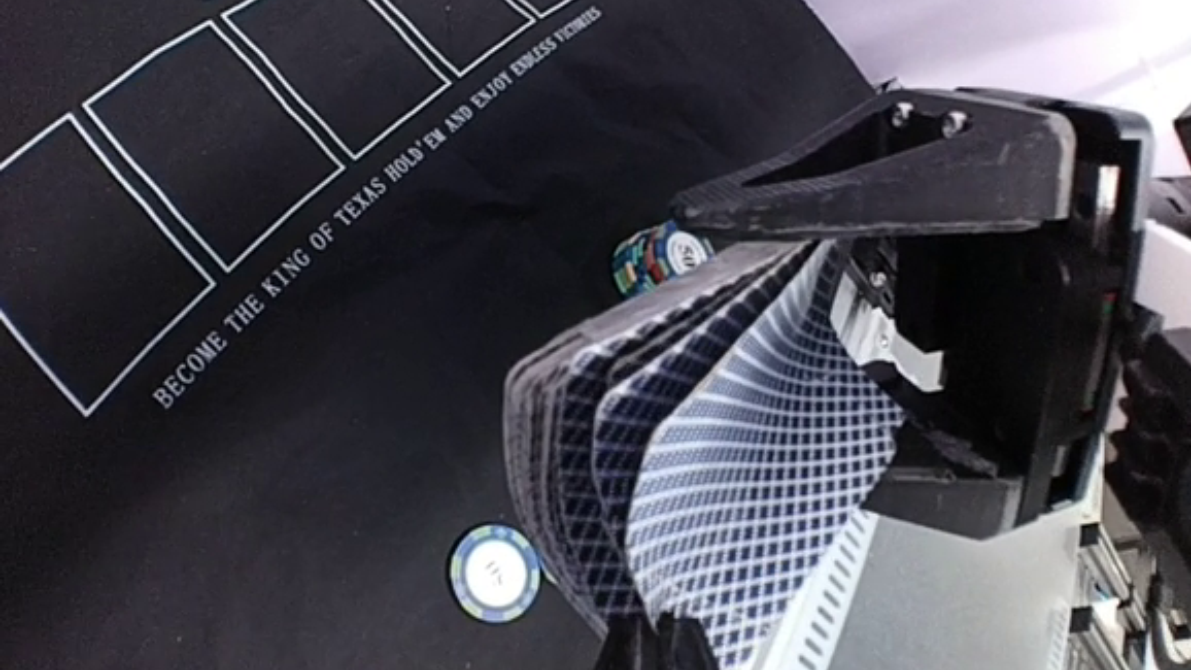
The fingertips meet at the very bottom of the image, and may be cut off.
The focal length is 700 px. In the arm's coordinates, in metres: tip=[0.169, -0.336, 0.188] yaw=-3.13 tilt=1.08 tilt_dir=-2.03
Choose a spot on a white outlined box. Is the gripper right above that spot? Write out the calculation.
White outlined box: pixel (56, 240)
Spot straight below the gripper: (338, 603)
Offset right in the picture ~ -0.131 m
Offset up in the picture ~ 0.105 m
Picture right, in the arm's axes = (cos(yaw), sin(yaw)) = (cos(-3.13), sin(-3.13)) = (-1.000, -0.012)
Picture up, in the arm's axes = (-sin(yaw), cos(yaw)) = (0.012, -1.000)
Move = offset right * picture right + offset up * picture up = -0.131 * (-1.000, -0.012) + 0.105 * (0.012, -1.000) = (0.132, -0.103) m
Target = tip + move = (0.169, -0.336) + (0.132, -0.103) = (0.301, -0.439) m
Length of the move = sqrt(0.132**2 + (-0.103)**2) = 0.167 m
Lined up (within 0.02 m)? 0.167 >= 0.02, so no
